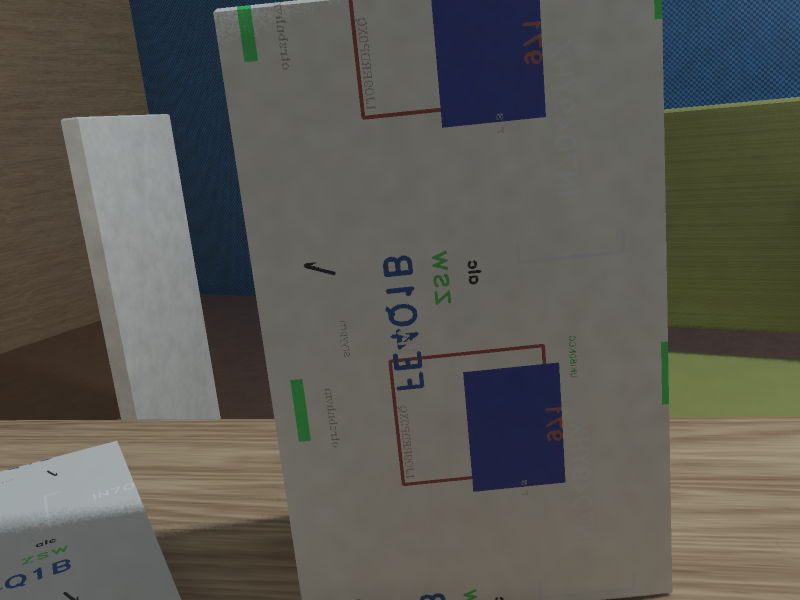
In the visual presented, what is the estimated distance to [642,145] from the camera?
0.571 ft

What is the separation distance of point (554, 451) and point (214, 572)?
0.383ft

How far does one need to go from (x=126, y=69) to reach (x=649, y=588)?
14.388 ft

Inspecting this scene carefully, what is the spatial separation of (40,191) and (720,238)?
3397 millimetres

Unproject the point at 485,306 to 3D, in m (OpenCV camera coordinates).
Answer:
(0.021, 0.002, 0.182)

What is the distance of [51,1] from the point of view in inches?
144.76

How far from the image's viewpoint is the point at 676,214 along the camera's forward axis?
116.7cm

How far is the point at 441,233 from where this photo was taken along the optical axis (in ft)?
0.584

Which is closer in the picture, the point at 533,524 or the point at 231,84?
the point at 231,84

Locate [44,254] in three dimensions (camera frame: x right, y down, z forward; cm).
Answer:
(-174.9, -22.4, 368.5)

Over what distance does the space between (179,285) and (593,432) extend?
2.062 metres

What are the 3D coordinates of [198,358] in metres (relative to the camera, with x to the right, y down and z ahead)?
(-0.598, 0.174, 2.223)

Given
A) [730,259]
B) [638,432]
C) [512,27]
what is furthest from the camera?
[730,259]

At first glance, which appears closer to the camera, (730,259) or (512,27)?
(512,27)

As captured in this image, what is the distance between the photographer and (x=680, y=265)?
1184 millimetres

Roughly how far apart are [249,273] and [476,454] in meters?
4.062

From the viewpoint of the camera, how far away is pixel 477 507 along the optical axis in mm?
195

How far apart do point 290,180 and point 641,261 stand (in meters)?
0.086

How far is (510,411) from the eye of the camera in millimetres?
189

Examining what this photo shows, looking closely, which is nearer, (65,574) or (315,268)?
(315,268)

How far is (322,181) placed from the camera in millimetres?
175

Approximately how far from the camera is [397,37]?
0.167 meters

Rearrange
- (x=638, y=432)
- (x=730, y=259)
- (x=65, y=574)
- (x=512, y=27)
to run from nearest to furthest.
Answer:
(x=512, y=27) → (x=638, y=432) → (x=65, y=574) → (x=730, y=259)
